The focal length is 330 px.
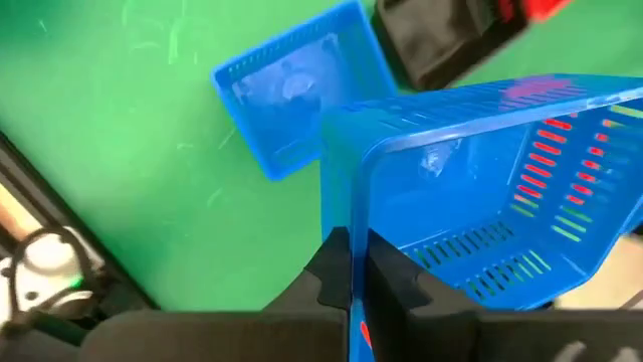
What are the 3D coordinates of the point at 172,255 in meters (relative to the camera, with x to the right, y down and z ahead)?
(-0.165, 0.078, 0.352)

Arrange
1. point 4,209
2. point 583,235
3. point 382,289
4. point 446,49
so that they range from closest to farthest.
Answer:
1. point 382,289
2. point 583,235
3. point 4,209
4. point 446,49

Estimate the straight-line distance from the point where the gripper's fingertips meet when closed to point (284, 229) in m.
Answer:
0.283

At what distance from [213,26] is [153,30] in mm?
54

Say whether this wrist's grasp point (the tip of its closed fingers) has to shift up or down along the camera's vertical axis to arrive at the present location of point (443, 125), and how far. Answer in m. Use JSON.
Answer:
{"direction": "up", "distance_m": 0.036}

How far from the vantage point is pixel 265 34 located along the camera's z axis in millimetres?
329

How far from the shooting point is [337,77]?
0.355 m

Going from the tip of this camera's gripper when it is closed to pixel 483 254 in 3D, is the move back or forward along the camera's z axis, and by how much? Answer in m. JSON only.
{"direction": "forward", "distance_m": 0.079}

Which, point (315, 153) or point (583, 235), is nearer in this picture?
point (583, 235)

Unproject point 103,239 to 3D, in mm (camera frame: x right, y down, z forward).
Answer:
(-224, 57, 328)

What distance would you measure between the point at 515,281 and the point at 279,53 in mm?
274

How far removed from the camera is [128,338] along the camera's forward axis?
0.035 meters

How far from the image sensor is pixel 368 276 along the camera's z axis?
8.1cm

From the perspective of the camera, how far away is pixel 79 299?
0.273 metres

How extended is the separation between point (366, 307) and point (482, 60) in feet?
1.129

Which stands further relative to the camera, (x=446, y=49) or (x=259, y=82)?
(x=446, y=49)

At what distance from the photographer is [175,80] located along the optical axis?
0.314m

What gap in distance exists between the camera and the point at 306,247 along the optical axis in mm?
399

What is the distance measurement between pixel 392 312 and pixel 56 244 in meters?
0.355

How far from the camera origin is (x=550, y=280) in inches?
6.87

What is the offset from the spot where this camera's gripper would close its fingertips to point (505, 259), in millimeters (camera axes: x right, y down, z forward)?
(94, 24, 75)

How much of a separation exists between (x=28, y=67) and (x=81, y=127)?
0.060m

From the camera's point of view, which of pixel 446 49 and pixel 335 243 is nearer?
pixel 335 243

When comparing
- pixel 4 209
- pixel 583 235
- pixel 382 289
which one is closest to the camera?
pixel 382 289

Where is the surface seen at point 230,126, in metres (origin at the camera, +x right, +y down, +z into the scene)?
(-0.098, -0.060, 0.339)

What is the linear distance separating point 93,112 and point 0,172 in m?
0.089

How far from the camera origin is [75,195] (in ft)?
1.020
